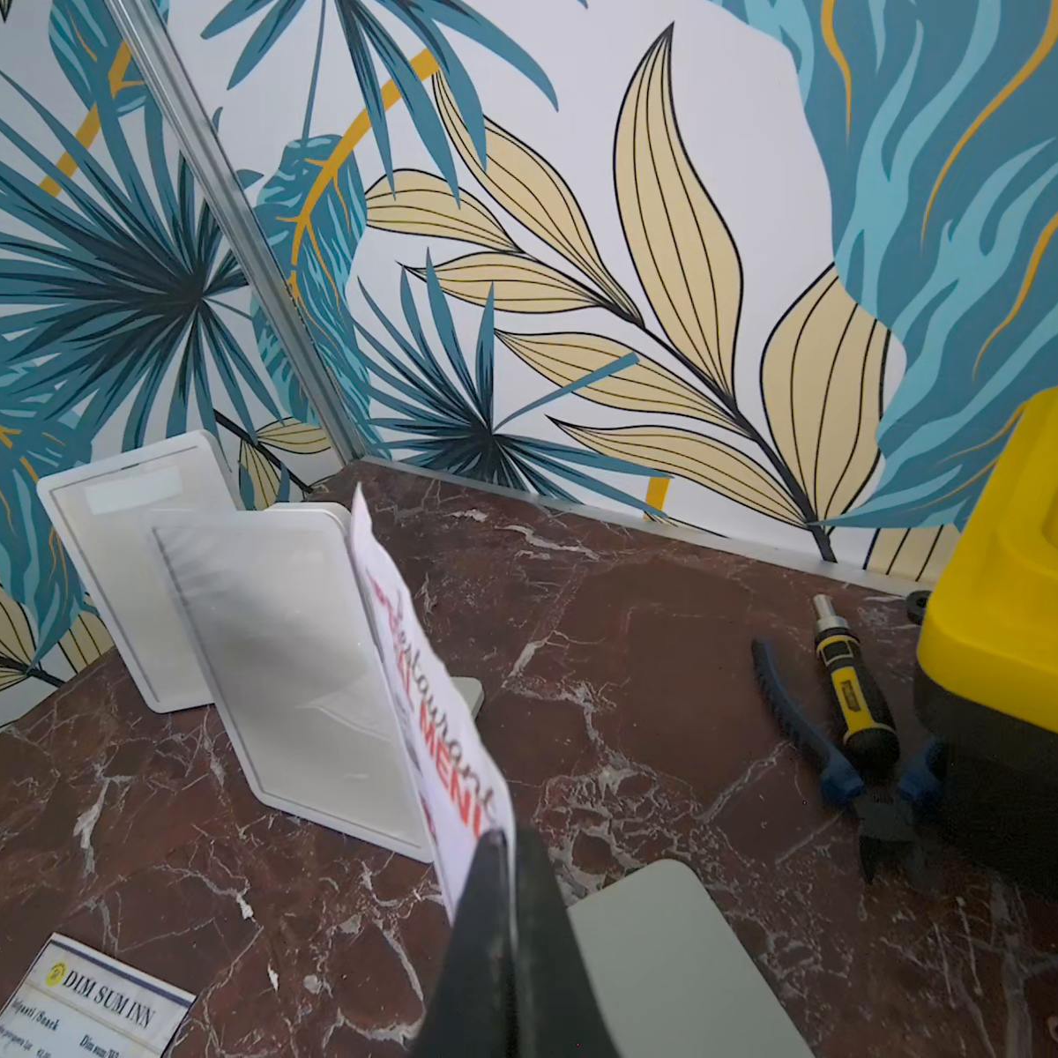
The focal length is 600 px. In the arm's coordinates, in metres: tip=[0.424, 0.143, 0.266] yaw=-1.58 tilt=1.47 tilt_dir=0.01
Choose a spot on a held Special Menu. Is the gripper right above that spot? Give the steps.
Held Special Menu: pixel (435, 732)
Going straight down, the gripper lands at: (509, 860)
Gap right in the image ≈ -0.011 m
Gap up in the image ≈ 0.018 m
Image right, in the arm's axes = (cos(yaw), sin(yaw)) = (cos(-1.58), sin(-1.58)) = (-0.009, -1.000)
Image up, in the arm's axes = (-sin(yaw), cos(yaw)) = (1.000, -0.009)
Move = gap right × image right + gap up × image up = -0.011 × (-0.009, -1.000) + 0.018 × (1.000, -0.009) = (0.018, 0.011) m
New position = tip + move = (0.424, 0.143) + (0.018, 0.011) = (0.442, 0.154) m
Length of the move = √(0.018² + 0.011²) = 0.021 m
Lined up (within 0.02 m)? 0.021 ≥ 0.02, so no
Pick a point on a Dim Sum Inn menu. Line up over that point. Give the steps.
Dim Sum Inn menu: pixel (103, 1000)
Going straight down, the gripper lands at: (509, 860)
Gap right in the image ≈ -0.330 m
Gap up in the image ≈ 0.107 m, after correcting for the viewing angle (in raw pixels, the point is below the landing spot)
Image right, in the arm's axes = (cos(yaw), sin(yaw)) = (cos(-1.58), sin(-1.58)) = (-0.009, -1.000)
Image up, in the arm's axes = (-sin(yaw), cos(yaw)) = (1.000, -0.009)
Move = gap right × image right + gap up × image up = -0.330 × (-0.009, -1.000) + 0.107 × (1.000, -0.009) = (0.110, 0.329) m
New position = tip + move = (0.424, 0.143) + (0.110, 0.329) = (0.534, 0.472) m
Length of the move = √(0.110² + 0.329²) = 0.347 m
Lined up already (within 0.02 m)? 0.347 ≥ 0.02, so no
